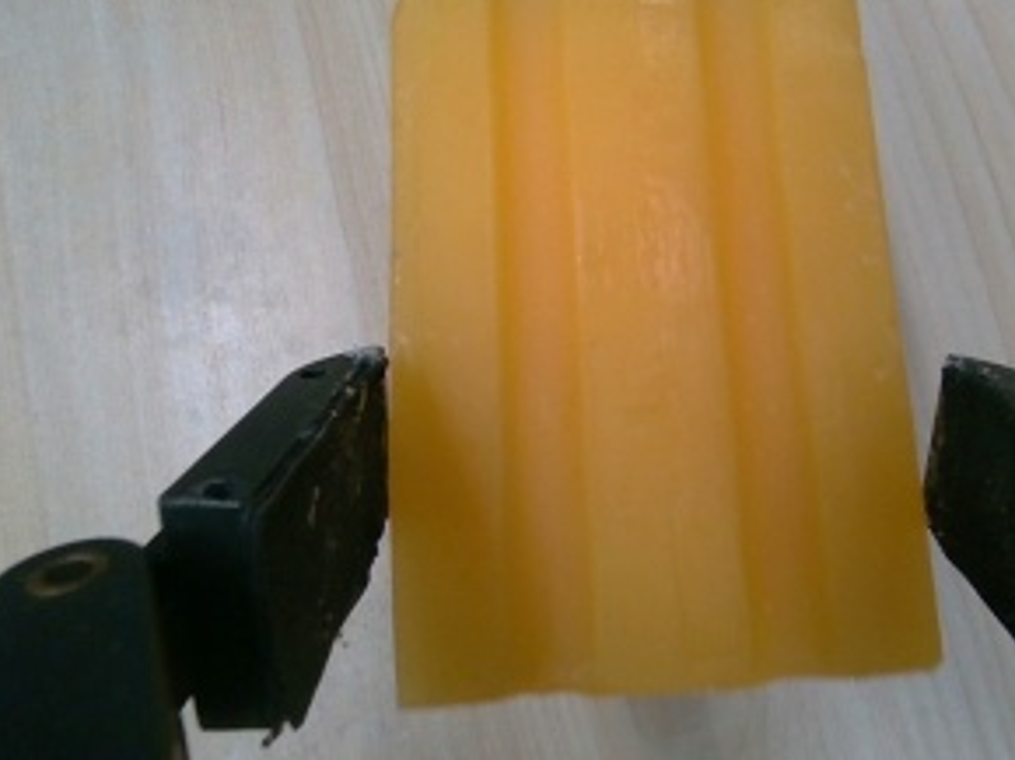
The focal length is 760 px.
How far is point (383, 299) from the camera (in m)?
0.193
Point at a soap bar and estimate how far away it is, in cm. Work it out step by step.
Position in the image: (652, 481)
Opposite edges: (395, 329), (895, 310)
Size in pixels = √((895 − 395)² + (329 − 310)²) = 500 px
True size ≈ 7.0 cm
Distance from the camera = focal length × true size / size in pixels = 760 × 7.0 / 500 = 10.6 cm
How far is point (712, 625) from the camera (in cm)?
9.7
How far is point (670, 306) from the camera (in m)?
0.105
